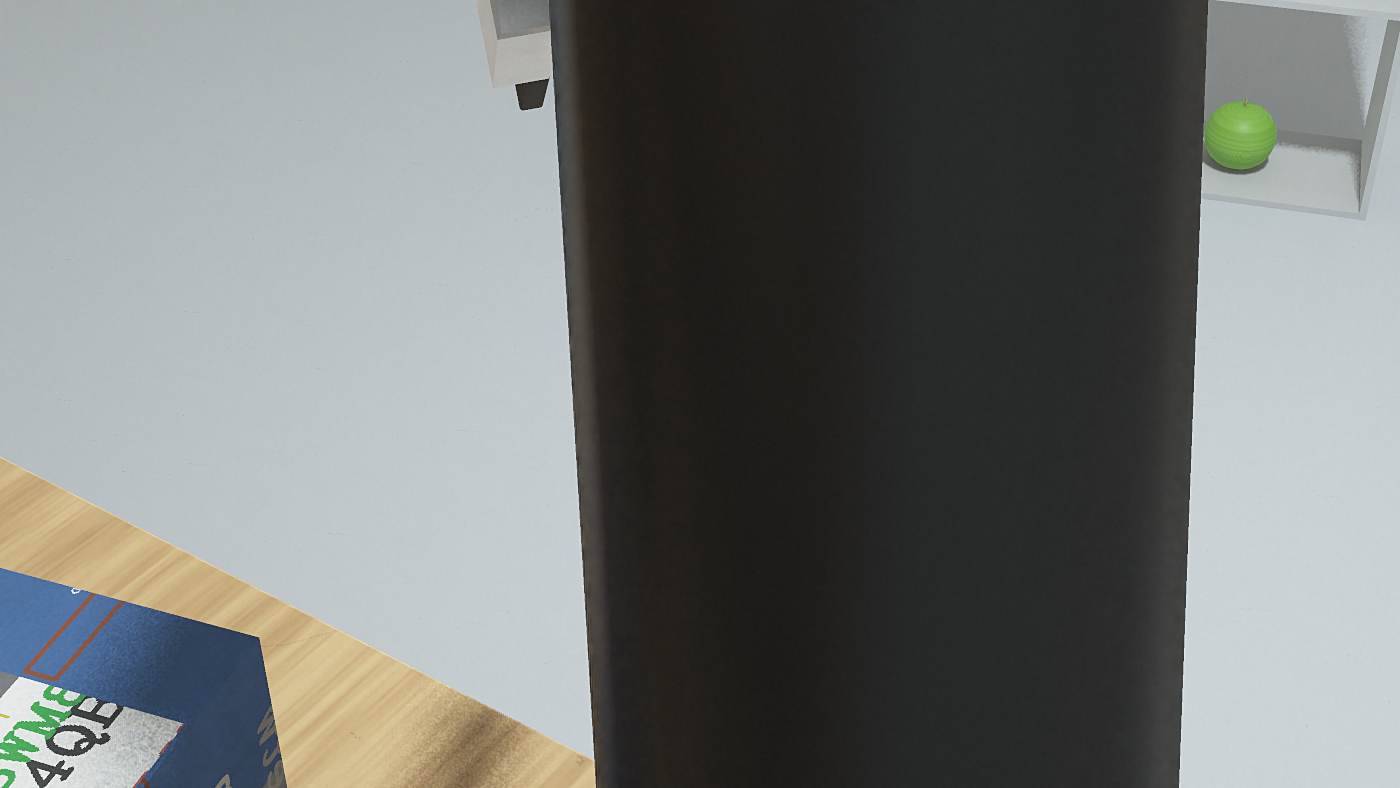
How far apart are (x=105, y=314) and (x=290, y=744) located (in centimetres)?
150.3

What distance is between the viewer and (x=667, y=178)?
0.203 meters

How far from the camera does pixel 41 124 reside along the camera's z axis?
2.320 meters

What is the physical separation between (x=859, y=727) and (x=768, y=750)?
0.43 inches

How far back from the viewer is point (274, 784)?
418mm

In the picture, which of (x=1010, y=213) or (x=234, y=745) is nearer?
(x=1010, y=213)

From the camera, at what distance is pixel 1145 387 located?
212 mm

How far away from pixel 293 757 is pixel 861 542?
1.383 feet

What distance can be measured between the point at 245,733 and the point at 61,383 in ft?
5.281

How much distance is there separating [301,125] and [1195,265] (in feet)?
7.140

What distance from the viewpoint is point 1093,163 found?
0.654ft

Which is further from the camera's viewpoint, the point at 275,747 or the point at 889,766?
the point at 275,747

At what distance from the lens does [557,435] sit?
1858mm

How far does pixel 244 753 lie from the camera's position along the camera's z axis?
402 millimetres

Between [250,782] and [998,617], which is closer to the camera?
[998,617]

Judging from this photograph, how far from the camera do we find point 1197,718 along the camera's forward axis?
157.2 cm

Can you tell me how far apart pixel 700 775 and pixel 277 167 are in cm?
209.1

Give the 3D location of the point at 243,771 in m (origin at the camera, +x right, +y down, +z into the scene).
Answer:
(-0.090, 0.075, 0.404)

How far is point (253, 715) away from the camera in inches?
15.85

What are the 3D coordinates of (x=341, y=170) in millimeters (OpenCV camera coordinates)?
(-392, -245, 2235)

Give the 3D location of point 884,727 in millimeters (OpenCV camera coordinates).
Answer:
(19, 35, 212)
